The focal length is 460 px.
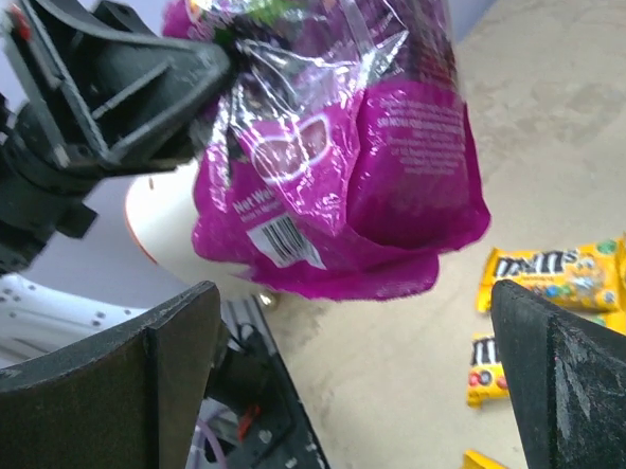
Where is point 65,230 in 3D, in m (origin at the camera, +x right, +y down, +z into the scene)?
(-0.172, -0.003, 0.338)

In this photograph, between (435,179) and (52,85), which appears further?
(52,85)

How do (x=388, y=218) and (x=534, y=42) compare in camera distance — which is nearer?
(x=388, y=218)

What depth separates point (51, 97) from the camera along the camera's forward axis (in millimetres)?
246

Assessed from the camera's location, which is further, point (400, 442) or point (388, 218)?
point (400, 442)

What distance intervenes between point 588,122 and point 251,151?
418 mm

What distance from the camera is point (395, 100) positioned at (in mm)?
148

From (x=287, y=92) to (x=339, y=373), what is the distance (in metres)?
0.392

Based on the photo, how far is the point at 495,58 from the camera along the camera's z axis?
0.656m

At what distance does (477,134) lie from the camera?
0.581 meters

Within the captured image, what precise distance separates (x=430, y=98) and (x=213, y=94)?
0.111 m

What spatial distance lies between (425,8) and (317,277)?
11.0 centimetres

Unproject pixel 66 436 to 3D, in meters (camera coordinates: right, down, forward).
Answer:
(-0.038, 0.032, 0.075)

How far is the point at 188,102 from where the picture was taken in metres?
0.222

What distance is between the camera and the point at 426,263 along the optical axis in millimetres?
163

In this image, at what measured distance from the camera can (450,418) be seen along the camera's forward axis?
37.6 centimetres

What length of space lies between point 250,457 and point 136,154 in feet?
1.335

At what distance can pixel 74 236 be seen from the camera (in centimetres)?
34.7

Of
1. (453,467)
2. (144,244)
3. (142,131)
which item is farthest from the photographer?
(144,244)

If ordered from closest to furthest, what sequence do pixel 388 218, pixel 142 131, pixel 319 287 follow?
pixel 388 218 < pixel 319 287 < pixel 142 131

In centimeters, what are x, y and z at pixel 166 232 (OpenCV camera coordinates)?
(-17.4, -0.2, 57.4)

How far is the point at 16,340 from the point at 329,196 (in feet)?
1.637

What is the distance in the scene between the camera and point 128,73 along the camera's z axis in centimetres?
23.9
